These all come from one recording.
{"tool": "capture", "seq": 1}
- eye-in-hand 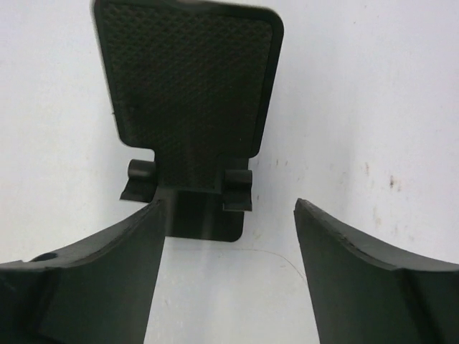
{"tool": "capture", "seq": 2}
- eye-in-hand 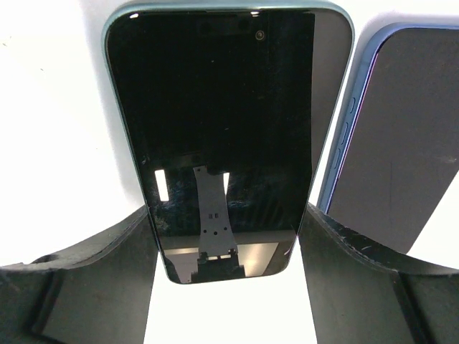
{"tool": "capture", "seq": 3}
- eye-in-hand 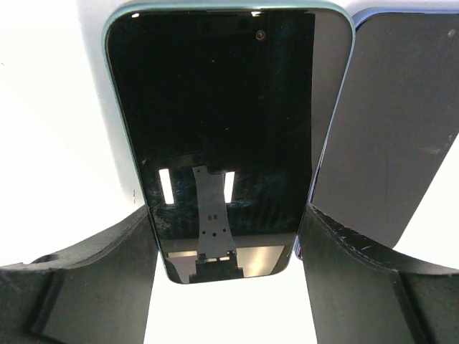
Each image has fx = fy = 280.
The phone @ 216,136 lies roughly 5.3 cm from the fingertips.
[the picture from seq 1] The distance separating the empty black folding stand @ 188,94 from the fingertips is 6.3 cm.
